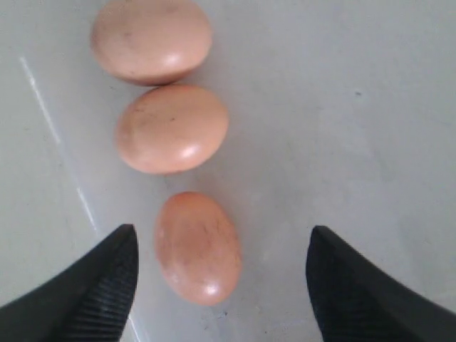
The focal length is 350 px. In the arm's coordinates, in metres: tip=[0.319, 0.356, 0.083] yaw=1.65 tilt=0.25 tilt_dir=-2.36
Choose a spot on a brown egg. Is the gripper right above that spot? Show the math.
Brown egg: pixel (197, 242)
Spot straight below the gripper: (244, 193)
Offset right in the picture ≈ -0.017 m
Offset up in the picture ≈ -0.014 m
Picture right, in the arm's axes = (cos(yaw), sin(yaw)) = (cos(1.65), sin(1.65)) = (-0.079, 0.997)
Picture up, in the arm's axes = (-sin(yaw), cos(yaw)) = (-0.997, -0.079)
Move = offset right · picture right + offset up · picture up = -0.017 · (-0.079, 0.997) + (-0.014) · (-0.997, -0.079) = (0.015, -0.016) m
Goal = tip + move = (0.319, 0.356) + (0.015, -0.016) = (0.334, 0.340) m
Distance to move = √(0.015² + (-0.016)²) = 0.022 m
Lined up (within 0.02 m)? 0.022 ≥ 0.02, so no
